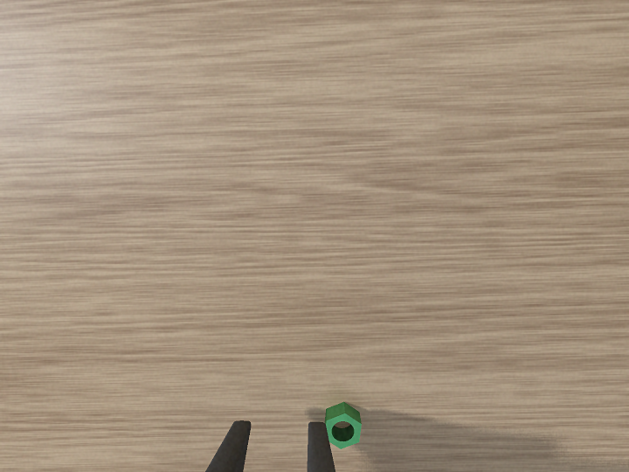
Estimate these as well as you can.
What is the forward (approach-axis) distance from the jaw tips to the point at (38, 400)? 19 mm
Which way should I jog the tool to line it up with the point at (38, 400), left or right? left
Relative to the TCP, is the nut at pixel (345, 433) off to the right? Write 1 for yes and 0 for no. 1
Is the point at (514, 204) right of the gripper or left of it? right
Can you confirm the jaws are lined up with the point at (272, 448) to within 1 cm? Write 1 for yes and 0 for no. 0
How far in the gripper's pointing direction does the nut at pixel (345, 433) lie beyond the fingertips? 13 mm
